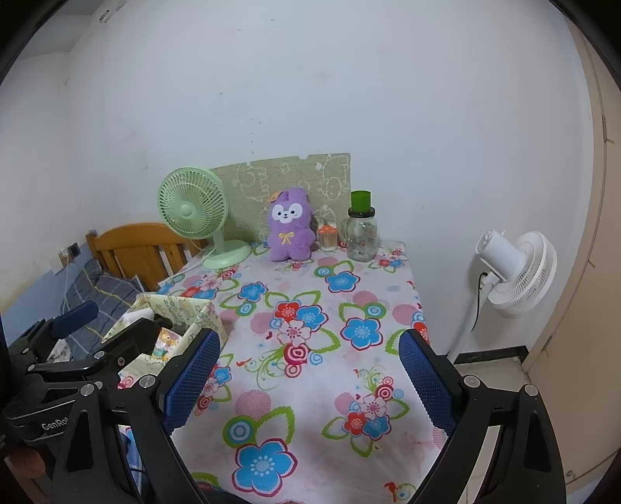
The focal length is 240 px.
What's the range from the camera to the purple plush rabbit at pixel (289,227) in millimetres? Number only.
669
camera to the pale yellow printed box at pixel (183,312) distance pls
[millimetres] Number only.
422
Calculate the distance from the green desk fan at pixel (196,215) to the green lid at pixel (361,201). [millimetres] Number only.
432
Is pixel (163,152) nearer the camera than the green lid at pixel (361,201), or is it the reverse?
green lid at pixel (361,201)
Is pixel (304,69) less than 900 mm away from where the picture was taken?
yes
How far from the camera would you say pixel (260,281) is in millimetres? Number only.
617
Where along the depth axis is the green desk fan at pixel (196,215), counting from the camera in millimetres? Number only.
579
